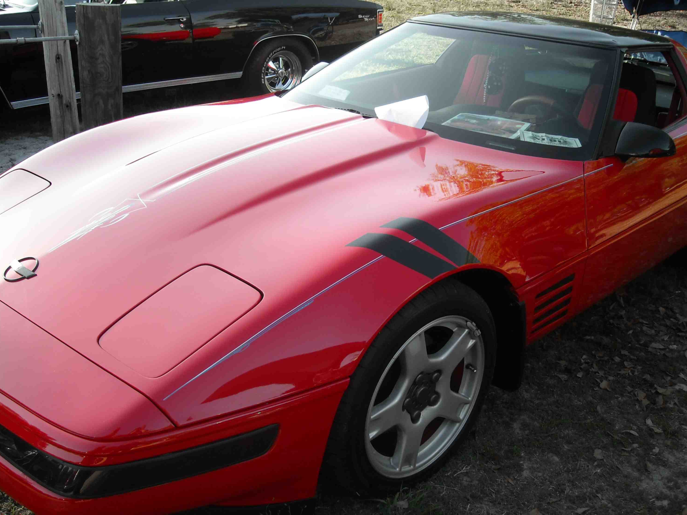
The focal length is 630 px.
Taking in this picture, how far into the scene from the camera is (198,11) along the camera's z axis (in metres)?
5.59

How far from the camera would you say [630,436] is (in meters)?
2.50

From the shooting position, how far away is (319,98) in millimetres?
3016

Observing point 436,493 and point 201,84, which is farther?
point 201,84

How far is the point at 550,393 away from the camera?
8.91 feet

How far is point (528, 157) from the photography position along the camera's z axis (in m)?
2.44

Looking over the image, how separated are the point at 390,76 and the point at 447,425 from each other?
1.74m

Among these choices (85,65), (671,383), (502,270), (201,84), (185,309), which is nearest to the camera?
(185,309)

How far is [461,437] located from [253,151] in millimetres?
1288

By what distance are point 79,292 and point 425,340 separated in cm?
108

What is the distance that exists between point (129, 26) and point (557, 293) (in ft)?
14.3

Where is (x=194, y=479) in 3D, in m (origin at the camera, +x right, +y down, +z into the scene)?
(-0.35, 0.53, 1.49)

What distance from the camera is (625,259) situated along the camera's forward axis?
8.97 ft

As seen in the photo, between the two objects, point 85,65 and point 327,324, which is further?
point 85,65

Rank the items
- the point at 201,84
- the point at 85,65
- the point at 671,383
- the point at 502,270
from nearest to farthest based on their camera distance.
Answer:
1. the point at 502,270
2. the point at 671,383
3. the point at 85,65
4. the point at 201,84

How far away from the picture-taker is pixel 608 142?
2548 mm

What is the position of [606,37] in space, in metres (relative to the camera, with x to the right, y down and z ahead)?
(1.17, -0.98, 2.79)

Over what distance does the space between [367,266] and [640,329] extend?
212 cm

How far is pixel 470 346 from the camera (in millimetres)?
2084

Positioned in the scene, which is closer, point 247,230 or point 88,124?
point 247,230

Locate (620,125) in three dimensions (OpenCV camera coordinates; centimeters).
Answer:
(114, -54, 258)

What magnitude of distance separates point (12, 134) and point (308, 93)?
341cm

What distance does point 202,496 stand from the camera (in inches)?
60.3
